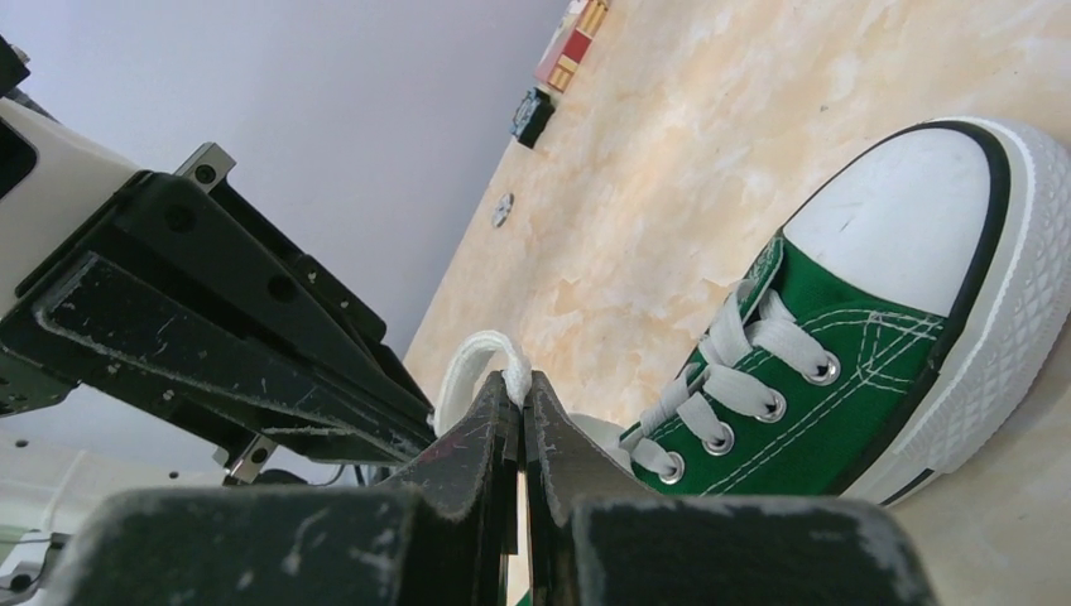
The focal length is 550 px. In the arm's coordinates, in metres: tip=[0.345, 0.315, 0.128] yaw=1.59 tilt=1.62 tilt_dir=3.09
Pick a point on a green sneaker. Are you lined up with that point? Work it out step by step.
Green sneaker: pixel (868, 356)
Spot straight below the gripper: (666, 441)
Offset right in the image ≈ 0.060 m
Offset up in the image ≈ 0.000 m
Image right, in the arm's axes = (cos(yaw), sin(yaw)) = (cos(1.59), sin(1.59)) = (-0.019, 1.000)
Image up, in the arm's axes = (-sin(yaw), cos(yaw)) = (-1.000, -0.019)
Move = offset right × image right + offset up × image up = 0.060 × (-0.019, 1.000) + 0.000 × (-1.000, -0.019) = (-0.001, 0.060) m
New position = tip + move = (0.345, 0.315) + (-0.001, 0.060) = (0.344, 0.375) m
Distance to move = √((-0.001)² + 0.060²) = 0.060 m
Lined up (within 0.02 m)? 0.060 ≥ 0.02, so no
